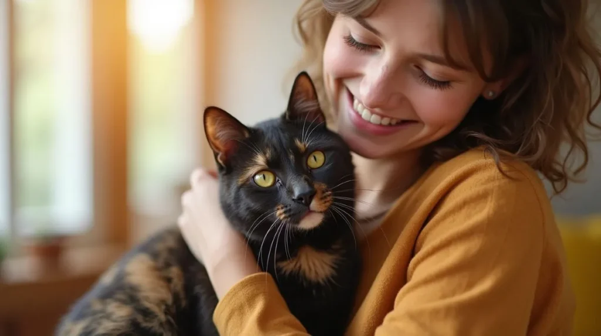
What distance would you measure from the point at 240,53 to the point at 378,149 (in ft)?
6.17

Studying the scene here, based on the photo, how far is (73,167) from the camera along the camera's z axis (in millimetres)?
2584

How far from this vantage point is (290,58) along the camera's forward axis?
2475mm

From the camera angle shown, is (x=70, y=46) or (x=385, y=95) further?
(x=70, y=46)

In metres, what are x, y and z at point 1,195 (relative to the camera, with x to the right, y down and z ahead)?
(-1.35, 0.13, 2.29)

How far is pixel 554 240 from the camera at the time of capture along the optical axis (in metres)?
0.94

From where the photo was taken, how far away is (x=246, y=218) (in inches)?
42.1

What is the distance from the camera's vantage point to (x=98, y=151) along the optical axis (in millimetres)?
2580

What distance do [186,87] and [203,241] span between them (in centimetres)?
204

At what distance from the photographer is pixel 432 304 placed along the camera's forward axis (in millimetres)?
819

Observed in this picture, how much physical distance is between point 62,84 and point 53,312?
1082 millimetres

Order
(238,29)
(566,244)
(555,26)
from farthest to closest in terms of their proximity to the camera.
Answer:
(238,29)
(566,244)
(555,26)

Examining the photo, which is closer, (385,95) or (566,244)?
(385,95)

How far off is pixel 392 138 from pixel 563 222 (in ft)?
2.55

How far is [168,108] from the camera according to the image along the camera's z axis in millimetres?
3023

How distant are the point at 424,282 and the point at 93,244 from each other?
7.43ft

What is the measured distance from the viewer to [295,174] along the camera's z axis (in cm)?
103

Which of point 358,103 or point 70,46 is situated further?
point 70,46

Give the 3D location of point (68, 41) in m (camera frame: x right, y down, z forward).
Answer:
(-1.15, -0.62, 2.50)

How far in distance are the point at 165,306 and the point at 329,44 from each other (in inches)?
26.6

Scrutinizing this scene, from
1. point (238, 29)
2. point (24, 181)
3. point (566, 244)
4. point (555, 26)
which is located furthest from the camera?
point (238, 29)

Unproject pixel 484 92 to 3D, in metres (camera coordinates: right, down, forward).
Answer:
(0.39, -0.16, 1.08)

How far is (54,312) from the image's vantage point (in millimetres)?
2256
